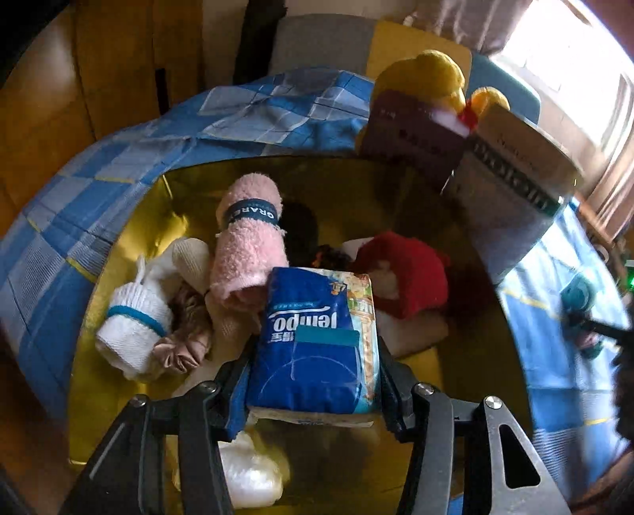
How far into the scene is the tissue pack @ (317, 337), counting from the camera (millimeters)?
95 mm
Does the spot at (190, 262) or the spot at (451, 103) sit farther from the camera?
the spot at (451, 103)
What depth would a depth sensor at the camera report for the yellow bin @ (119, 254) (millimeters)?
148 mm
